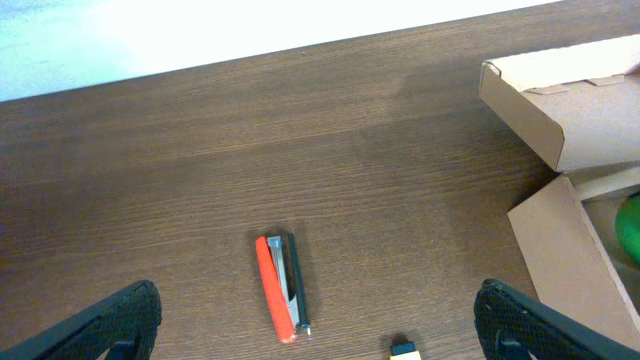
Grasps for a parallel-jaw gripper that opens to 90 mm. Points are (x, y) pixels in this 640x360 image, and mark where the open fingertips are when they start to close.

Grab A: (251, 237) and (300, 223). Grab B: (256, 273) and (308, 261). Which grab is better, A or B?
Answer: B

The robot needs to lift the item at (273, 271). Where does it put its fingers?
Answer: [[256, 292], [314, 279]]

